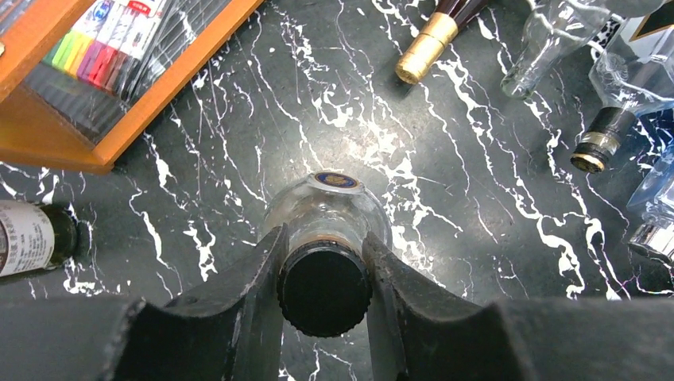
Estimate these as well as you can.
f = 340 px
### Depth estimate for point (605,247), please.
Approx. 357 millimetres

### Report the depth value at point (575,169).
Approx. 359 millimetres

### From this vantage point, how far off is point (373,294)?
Approx. 105 millimetres

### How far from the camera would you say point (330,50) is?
Approx. 358 millimetres

